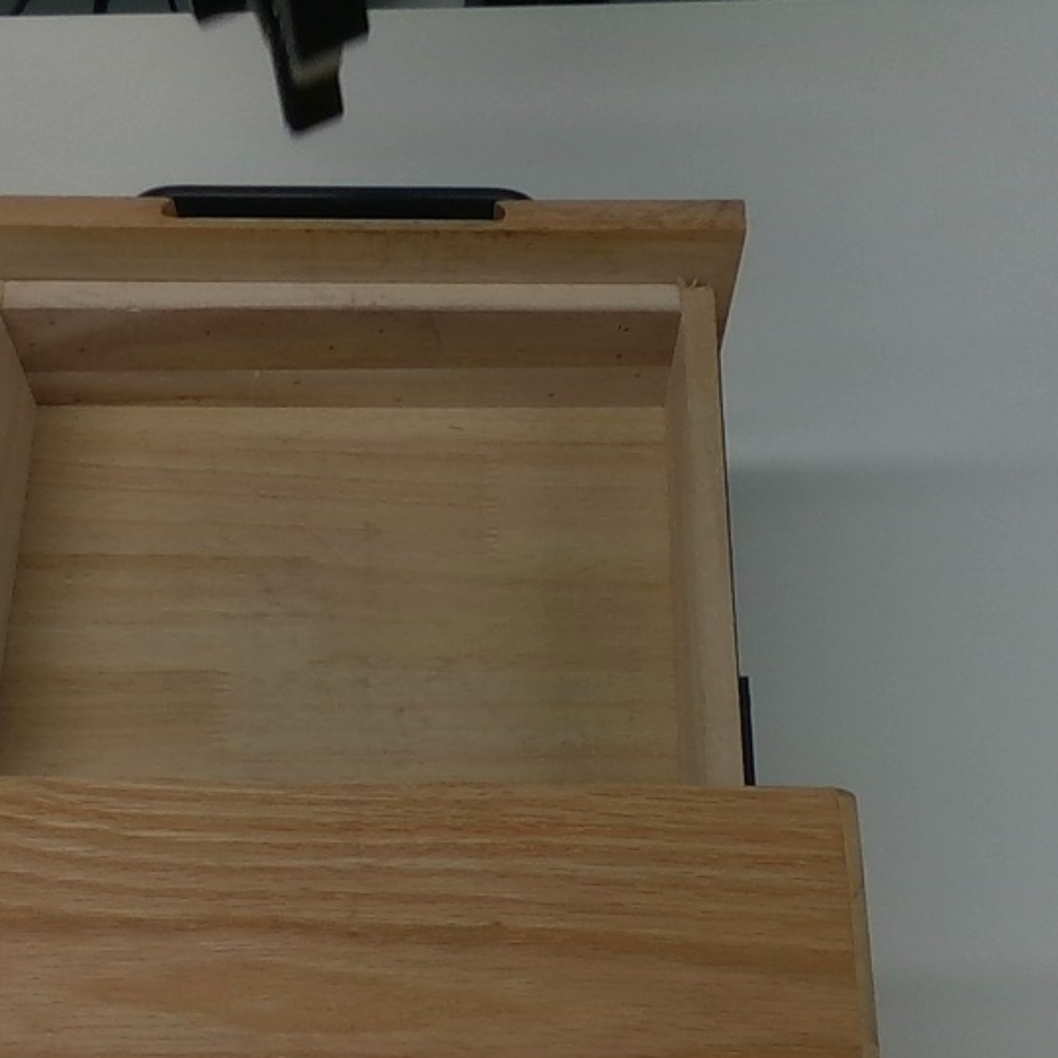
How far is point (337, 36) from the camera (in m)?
0.573
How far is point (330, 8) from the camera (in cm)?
57.0
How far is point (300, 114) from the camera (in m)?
0.618
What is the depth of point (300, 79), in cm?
60.0
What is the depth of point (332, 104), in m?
0.613
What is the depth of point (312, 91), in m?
0.605
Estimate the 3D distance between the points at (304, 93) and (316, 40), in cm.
3.6
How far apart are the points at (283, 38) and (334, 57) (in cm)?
2.2
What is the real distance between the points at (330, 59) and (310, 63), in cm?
0.8
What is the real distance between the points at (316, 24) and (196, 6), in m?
0.114
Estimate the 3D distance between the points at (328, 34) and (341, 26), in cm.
0.6
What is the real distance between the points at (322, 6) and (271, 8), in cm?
1.8
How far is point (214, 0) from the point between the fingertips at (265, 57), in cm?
3.7
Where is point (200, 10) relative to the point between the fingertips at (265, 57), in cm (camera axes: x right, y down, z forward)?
-2.6, -2.3, 1.5
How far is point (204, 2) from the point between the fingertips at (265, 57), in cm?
3.8
